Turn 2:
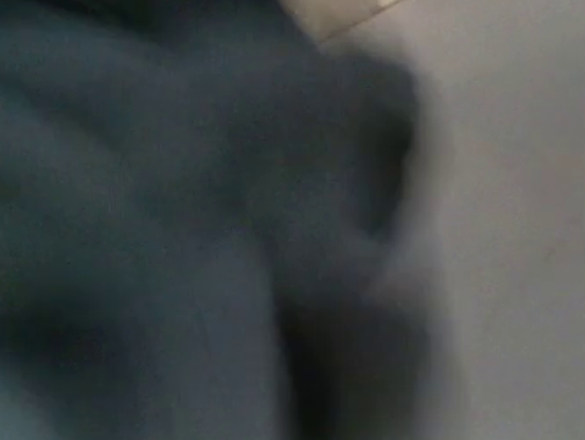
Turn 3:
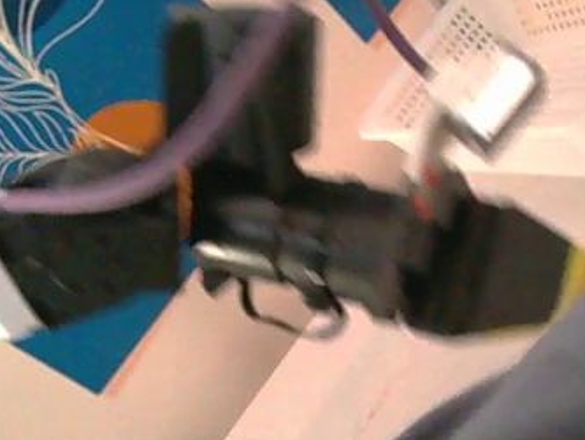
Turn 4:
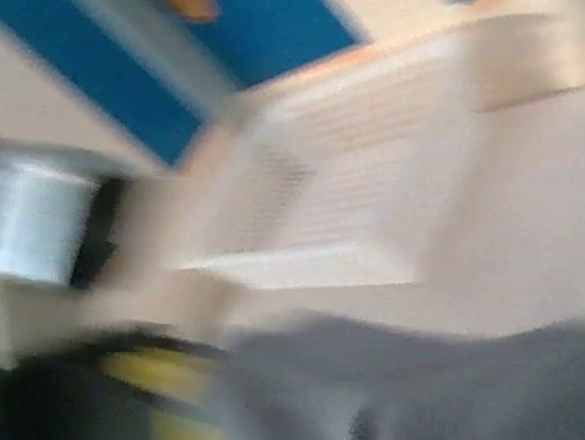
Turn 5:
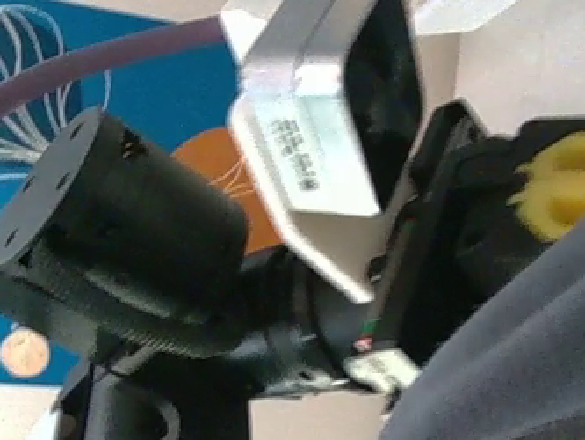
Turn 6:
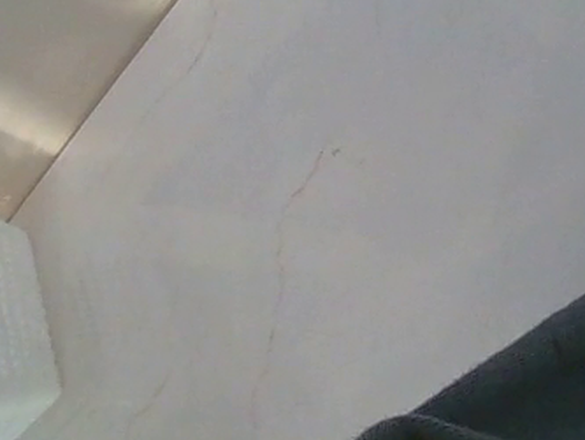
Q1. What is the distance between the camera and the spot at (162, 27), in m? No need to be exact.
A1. 0.61 m.

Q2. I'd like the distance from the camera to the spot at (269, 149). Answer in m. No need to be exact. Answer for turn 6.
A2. 0.49 m.

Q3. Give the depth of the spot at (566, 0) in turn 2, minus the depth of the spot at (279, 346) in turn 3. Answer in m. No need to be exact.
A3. -0.35 m.

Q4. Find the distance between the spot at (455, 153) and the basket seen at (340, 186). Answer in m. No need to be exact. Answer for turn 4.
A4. 0.22 m.

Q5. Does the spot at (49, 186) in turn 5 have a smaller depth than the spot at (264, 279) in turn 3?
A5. Yes.

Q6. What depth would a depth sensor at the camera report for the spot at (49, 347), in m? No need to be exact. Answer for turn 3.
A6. 0.74 m.

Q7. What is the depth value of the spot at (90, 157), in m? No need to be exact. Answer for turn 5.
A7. 0.19 m.

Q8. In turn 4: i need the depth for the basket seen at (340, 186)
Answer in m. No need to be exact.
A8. 0.84 m.

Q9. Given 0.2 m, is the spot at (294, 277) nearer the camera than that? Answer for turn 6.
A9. No.

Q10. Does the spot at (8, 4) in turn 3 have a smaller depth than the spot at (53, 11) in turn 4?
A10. Yes.

